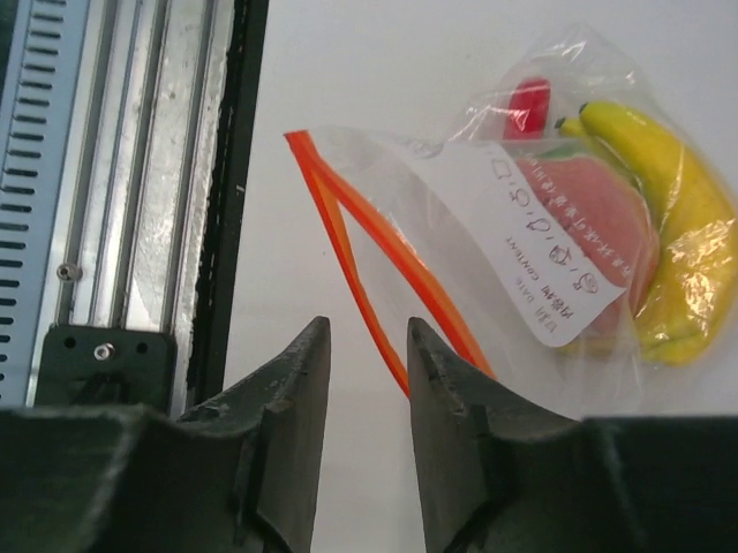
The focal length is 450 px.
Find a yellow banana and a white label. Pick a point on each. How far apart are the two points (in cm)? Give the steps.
Yellow banana: at (680, 242), depth ≈ 26.2 cm
White label: at (542, 230), depth ≈ 21.8 cm
Difference in the image plane ≈ 9.9 cm
Depth difference = 26.2 − 21.8 = 4.4 cm
Total distance = √(difference in the image plane² + depth difference²) = √(9.9² + 4.4²) = 10.8 cm
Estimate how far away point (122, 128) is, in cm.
28.1
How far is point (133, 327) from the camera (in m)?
0.272
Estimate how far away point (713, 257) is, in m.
0.256
